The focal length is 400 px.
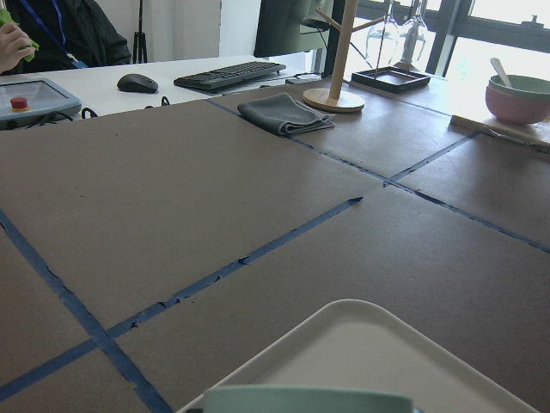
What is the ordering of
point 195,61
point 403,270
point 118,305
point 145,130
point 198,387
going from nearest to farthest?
1. point 198,387
2. point 118,305
3. point 403,270
4. point 145,130
5. point 195,61

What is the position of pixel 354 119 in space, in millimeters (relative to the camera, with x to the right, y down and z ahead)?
(147, -167, 743)

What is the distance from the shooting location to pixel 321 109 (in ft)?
2.509

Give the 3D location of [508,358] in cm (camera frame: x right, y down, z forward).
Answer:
(16.9, 10.9, 29.0)

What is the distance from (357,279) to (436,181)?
0.267 m

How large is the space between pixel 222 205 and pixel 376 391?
0.248 metres

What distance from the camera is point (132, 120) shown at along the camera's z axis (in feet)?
2.031

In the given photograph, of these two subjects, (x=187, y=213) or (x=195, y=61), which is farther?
(x=195, y=61)

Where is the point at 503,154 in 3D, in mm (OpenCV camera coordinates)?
(377, -90, 662)

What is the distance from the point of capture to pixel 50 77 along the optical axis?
107.0 centimetres

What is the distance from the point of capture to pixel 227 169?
510 millimetres

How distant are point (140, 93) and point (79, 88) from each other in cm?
15.2

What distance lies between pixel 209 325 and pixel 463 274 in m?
0.239

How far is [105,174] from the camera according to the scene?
46.4 centimetres

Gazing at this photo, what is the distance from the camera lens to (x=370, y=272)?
1.180 feet

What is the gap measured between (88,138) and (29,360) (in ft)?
1.190

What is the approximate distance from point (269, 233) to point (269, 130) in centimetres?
29.1

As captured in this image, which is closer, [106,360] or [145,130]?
[106,360]

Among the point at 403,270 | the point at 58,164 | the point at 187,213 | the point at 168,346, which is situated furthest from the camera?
the point at 58,164

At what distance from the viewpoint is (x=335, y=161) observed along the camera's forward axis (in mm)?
568

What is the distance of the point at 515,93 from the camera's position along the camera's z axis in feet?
2.349

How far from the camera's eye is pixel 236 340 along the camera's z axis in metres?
0.279

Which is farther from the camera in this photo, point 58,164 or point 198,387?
point 58,164
